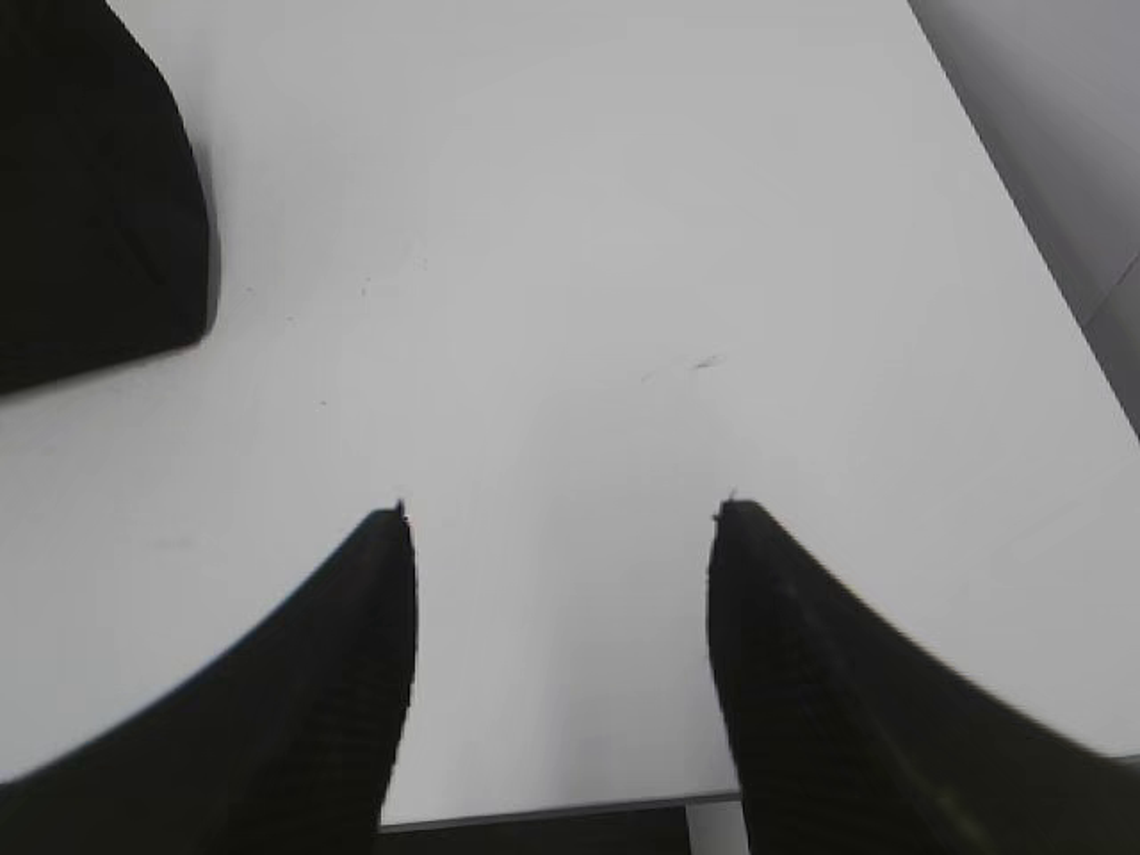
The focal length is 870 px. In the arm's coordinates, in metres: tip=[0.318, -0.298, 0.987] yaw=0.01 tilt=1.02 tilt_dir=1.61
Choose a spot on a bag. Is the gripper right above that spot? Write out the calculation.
Bag: at (89, 196)
Spot straight below the gripper: (585, 818)
Offset right in the image ≈ -0.178 m
Offset up in the image ≈ 0.201 m
Image right, in the arm's axes = (cos(yaw), sin(yaw)) = (cos(0.01), sin(0.01)) = (1.000, 0.010)
Image up, in the arm's axes = (-sin(yaw), cos(yaw)) = (-0.010, 1.000)
Move = offset right * image right + offset up * image up = -0.178 * (1.000, 0.010) + 0.201 * (-0.010, 1.000) = (-0.180, 0.199) m
New position = tip + move = (0.318, -0.298) + (-0.180, 0.199) = (0.138, -0.099) m
Length of the move = sqrt((-0.180)^2 + 0.199^2) = 0.268 m
Lined up (within 0.02 m)? 0.268 >= 0.02, so no
